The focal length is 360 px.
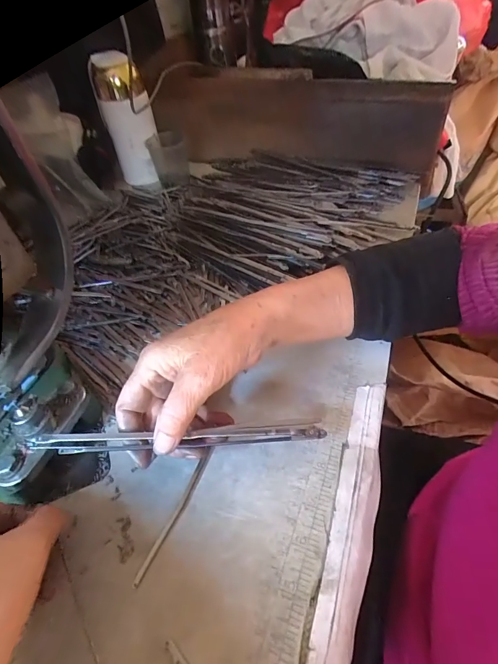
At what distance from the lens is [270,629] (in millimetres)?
201

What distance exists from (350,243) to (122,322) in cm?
24.9

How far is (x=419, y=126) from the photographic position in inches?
20.09

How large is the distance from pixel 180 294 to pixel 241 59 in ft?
1.63

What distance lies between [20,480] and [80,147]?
455mm

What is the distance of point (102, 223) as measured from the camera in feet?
1.50

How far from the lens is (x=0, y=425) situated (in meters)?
0.27

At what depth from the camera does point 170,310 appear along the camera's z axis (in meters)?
0.37

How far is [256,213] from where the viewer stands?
0.43 m

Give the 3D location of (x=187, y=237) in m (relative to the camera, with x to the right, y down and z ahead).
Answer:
(-0.072, -0.111, 0.428)

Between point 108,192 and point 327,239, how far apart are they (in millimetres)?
333

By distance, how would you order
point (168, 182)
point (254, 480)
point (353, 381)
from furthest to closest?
1. point (168, 182)
2. point (353, 381)
3. point (254, 480)

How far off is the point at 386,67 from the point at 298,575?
0.68 m

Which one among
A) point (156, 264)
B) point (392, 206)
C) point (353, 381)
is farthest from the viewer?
point (392, 206)

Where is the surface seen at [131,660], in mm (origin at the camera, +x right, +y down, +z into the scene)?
(-63, 177, 196)

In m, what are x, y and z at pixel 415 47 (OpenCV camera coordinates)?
(0.256, -0.439, 0.562)

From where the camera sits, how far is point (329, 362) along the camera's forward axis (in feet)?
1.04

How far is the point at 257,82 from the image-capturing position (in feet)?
1.74

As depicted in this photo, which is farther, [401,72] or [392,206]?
[401,72]

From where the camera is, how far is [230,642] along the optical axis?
0.20 m

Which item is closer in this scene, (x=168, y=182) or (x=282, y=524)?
(x=282, y=524)

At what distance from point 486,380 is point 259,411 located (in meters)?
0.35

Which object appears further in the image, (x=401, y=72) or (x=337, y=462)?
(x=401, y=72)
